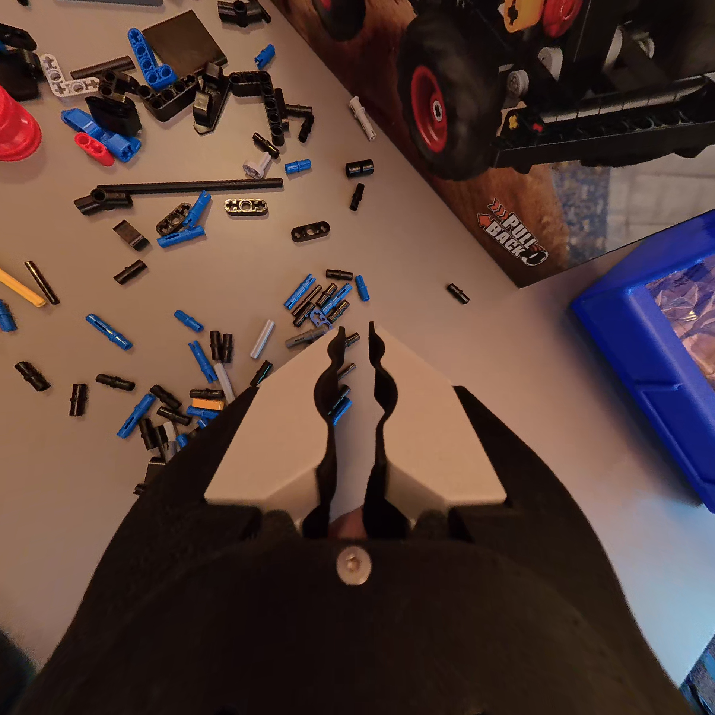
Compared with the spot at pixel (622,50), is the spot at pixel (252,59) farther from the camera? Reply YES or NO. -> YES.
Tell me the distance between the camera and the spot at pixel (483,295). (Unit: centimetres) Round it. -> Estimated at 20 centimeters.
If I'm looking through this camera, how far away is the spot at pixel (375,453) in centimetres? Round it. -> The camera is 18 centimeters from the spot at pixel (375,453).
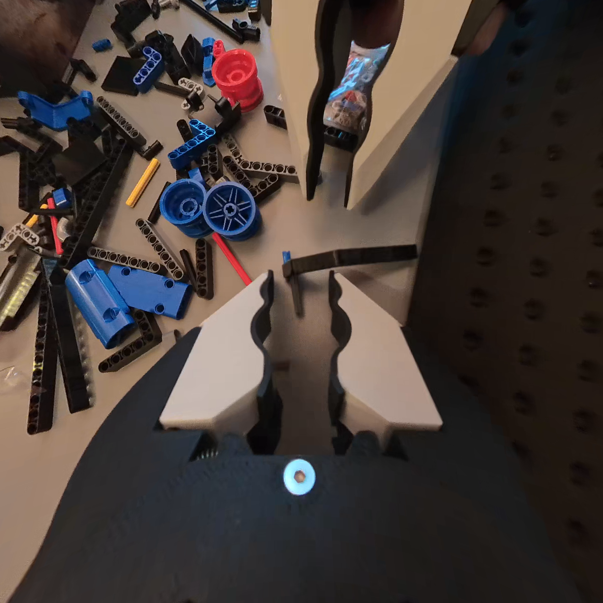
Compared with the spot at pixel (558,478), is the spot at pixel (54,138) farther from the camera? Reply YES or NO. -> YES.
Tell me the distance between the camera and the spot at pixel (542,479). (Unit: centimetres) Round it. -> Estimated at 11 centimeters.
If I'm looking through this camera, how far away is the spot at pixel (177,361) in centimetres? Round it. -> The camera is 8 centimeters from the spot at pixel (177,361).
